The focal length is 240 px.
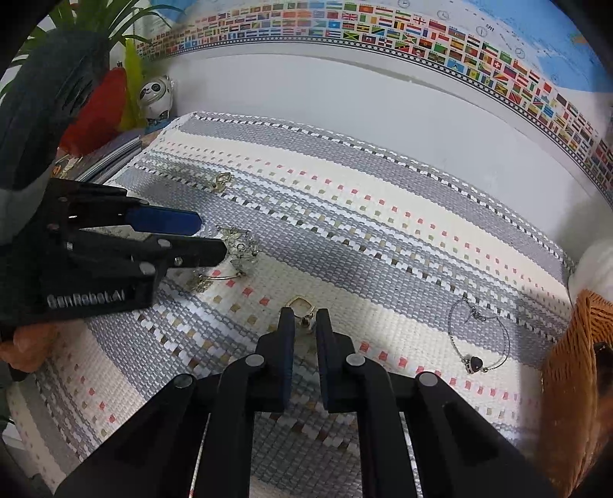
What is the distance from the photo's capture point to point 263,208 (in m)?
0.188

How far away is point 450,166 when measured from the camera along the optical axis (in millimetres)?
222

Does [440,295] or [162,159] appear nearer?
[440,295]

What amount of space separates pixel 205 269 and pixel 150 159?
0.211m

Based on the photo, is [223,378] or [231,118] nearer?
[223,378]

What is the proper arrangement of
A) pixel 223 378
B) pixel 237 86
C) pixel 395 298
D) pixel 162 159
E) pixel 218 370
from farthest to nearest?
pixel 237 86 > pixel 162 159 > pixel 395 298 > pixel 218 370 > pixel 223 378

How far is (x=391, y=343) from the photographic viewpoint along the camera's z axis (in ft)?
0.413

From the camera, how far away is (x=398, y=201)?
199 millimetres

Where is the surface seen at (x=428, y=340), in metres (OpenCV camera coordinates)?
(0.077, 0.054, 0.126)

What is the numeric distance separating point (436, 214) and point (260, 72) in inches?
10.91

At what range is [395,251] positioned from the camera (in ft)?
0.553

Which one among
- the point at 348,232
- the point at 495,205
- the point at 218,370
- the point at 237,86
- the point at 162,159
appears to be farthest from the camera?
the point at 237,86

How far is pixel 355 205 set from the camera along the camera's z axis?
0.194 metres

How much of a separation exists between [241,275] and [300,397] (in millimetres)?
84

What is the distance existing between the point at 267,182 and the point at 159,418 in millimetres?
196

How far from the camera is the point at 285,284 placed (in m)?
0.147

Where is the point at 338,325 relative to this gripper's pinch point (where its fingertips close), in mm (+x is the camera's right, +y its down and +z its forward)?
(18, 4, 3)

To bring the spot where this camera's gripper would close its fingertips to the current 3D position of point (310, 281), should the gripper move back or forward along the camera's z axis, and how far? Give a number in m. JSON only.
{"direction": "forward", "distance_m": 0.021}

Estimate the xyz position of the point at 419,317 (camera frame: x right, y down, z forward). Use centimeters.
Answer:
(7.4, 4.1, 13.7)

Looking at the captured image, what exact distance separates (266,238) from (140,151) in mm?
272

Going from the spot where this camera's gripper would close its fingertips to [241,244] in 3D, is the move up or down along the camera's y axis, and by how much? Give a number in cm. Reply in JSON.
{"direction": "up", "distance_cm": 4.4}

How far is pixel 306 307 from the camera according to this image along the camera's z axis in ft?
0.454

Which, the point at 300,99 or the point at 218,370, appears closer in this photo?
the point at 218,370

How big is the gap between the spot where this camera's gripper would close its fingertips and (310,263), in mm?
43

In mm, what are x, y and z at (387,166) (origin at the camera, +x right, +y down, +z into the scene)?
(86, -93, 223)

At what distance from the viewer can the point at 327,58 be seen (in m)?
0.197

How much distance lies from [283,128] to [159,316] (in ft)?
0.790
